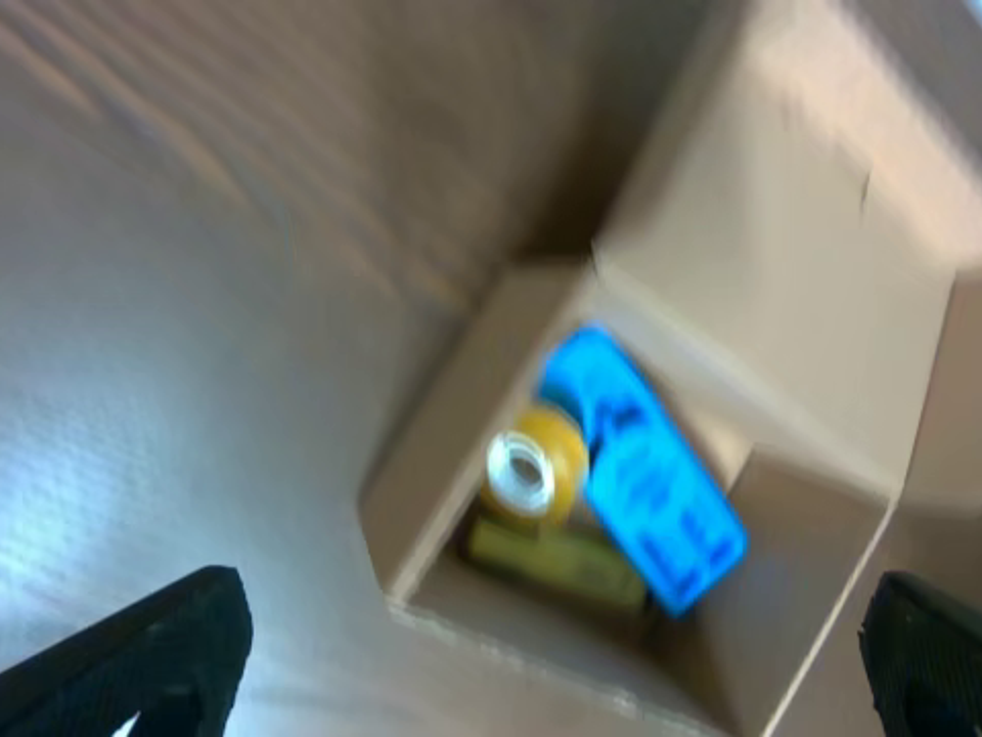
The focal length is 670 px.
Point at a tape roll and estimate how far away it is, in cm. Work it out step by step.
Pixel: (539, 449)
Edge pixels: (531, 520), (544, 404)
Size in pixels = √((544 - 531)² + (520 - 404)²) = 117 px
True size ≈ 5.5 cm
Distance from the camera = focal length × true size / size in pixels = 670 × 5.5 / 117 = 31.5 cm
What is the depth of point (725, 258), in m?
0.263
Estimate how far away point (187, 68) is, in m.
0.261
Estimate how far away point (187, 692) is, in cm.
8.5
